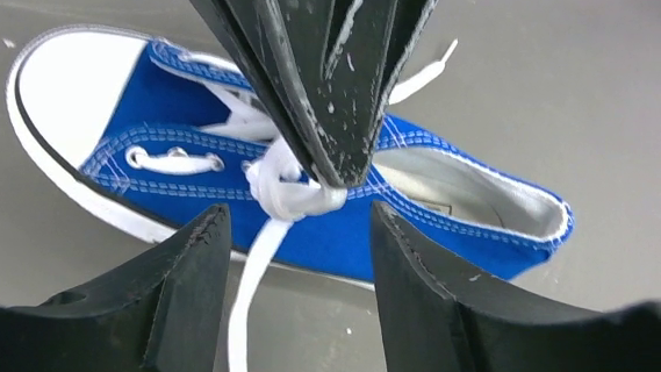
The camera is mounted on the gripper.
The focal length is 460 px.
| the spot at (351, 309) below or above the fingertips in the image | below |
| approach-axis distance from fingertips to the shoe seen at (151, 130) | 2.1 in |
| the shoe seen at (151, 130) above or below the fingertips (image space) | above |
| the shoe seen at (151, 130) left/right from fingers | 2.5 in to the left |
